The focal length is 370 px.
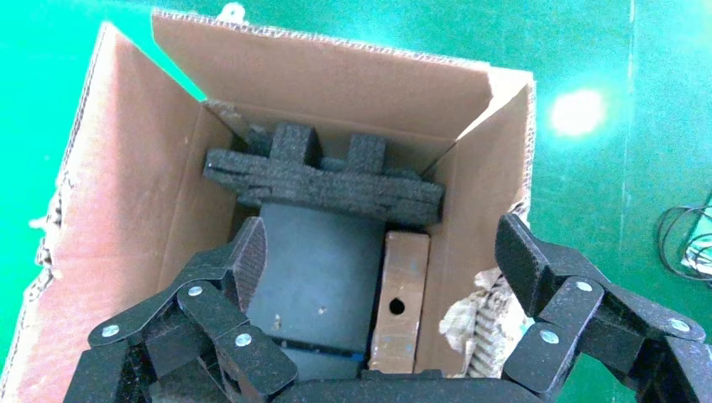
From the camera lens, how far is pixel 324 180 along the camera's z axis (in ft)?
1.069

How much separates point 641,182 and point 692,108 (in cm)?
11.3

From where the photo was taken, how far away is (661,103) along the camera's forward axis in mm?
453

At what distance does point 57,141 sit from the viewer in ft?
1.427

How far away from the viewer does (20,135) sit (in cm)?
43.3

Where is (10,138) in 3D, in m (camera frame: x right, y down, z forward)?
(-0.415, -0.081, 0.433)

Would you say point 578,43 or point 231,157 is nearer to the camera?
point 231,157

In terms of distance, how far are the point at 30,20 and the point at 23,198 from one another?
0.216m

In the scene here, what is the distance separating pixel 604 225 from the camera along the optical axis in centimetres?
44.7

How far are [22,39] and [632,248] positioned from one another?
786mm

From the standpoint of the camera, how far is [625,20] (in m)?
0.457

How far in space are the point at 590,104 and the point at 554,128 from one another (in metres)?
0.056

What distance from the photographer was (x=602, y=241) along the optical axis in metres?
0.447

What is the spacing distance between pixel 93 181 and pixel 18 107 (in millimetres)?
331

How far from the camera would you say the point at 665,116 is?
0.452 metres

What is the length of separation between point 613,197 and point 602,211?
22 millimetres

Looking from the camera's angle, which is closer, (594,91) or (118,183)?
(118,183)

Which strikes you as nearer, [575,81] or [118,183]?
[118,183]

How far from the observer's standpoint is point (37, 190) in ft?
1.414

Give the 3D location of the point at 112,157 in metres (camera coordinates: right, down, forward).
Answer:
(-0.163, -0.032, 0.242)

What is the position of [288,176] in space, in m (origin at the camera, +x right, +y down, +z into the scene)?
(-0.062, -0.026, 0.326)
